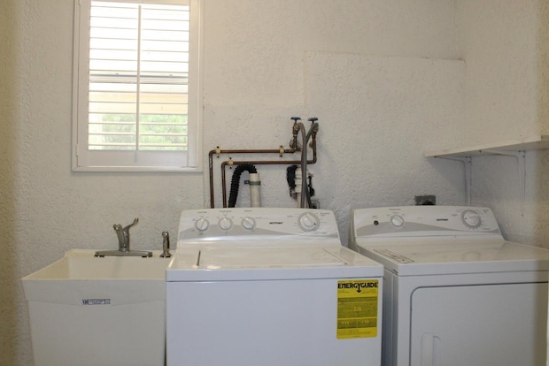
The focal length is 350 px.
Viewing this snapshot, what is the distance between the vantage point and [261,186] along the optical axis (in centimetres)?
204

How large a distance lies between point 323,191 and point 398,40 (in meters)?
1.07

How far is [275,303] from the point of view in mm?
1141

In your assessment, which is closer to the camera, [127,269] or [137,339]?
[137,339]

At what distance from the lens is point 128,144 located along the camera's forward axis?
1959mm

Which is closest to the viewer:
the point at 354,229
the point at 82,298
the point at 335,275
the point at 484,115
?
the point at 335,275

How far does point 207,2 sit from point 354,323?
186 centimetres

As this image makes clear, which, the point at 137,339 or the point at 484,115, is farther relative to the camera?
the point at 484,115

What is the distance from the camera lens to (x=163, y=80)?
6.51 ft

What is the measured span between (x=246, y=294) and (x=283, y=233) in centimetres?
52

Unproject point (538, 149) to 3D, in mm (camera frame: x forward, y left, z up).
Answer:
(1701, -1269, 159)

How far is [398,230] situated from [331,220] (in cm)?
34

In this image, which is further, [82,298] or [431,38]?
[431,38]

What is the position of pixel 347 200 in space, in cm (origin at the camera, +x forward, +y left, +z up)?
(210, -43, -10)

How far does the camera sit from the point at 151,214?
1.97 m

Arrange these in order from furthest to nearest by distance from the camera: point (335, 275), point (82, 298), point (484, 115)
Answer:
point (484, 115), point (82, 298), point (335, 275)

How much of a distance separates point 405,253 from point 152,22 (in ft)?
5.89

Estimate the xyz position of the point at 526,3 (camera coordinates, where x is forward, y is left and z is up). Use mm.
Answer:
(1766, -1255, 893)

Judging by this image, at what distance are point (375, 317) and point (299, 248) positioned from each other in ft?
1.48

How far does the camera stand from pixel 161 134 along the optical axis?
1.98 meters

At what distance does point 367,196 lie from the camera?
211 cm

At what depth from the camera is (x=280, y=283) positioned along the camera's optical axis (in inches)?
45.2

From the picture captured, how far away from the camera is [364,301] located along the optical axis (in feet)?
3.83
